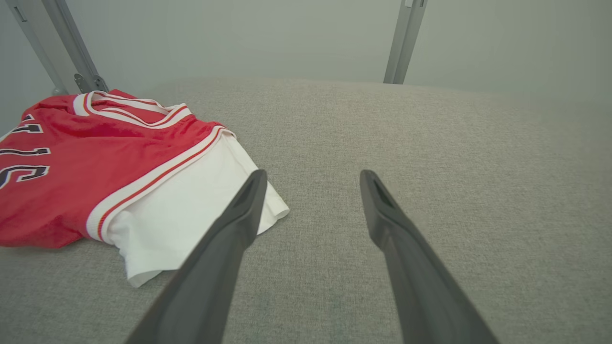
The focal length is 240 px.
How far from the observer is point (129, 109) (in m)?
0.274

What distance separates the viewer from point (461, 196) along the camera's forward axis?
213 millimetres

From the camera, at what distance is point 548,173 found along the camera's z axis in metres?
0.237

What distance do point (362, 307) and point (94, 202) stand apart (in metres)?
0.205

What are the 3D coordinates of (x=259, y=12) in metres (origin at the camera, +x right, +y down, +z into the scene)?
(-0.116, -0.383, 0.577)

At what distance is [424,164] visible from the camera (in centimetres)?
24.3

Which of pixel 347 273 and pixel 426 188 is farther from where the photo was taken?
pixel 426 188

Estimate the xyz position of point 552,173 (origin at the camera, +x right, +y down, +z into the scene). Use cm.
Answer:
(26.2, 0.9, 23.6)

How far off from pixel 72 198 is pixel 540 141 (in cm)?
48.5

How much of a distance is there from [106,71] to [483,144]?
952 millimetres

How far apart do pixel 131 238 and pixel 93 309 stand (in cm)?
5.1

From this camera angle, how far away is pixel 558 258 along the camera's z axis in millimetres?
172

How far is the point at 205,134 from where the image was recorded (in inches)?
9.98

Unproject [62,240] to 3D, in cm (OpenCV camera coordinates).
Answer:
(-17.9, 5.6, 16.2)

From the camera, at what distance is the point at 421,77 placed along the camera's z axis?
0.623 m

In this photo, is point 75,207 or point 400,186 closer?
point 75,207

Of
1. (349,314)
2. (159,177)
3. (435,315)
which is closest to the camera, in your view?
(435,315)

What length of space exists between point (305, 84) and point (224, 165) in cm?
22.4

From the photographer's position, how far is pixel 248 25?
1.961 ft

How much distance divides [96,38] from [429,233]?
0.902m

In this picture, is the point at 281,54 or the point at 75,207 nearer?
the point at 75,207

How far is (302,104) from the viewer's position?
1.094ft

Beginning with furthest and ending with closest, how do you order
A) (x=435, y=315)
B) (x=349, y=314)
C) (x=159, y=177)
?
(x=159, y=177) → (x=349, y=314) → (x=435, y=315)
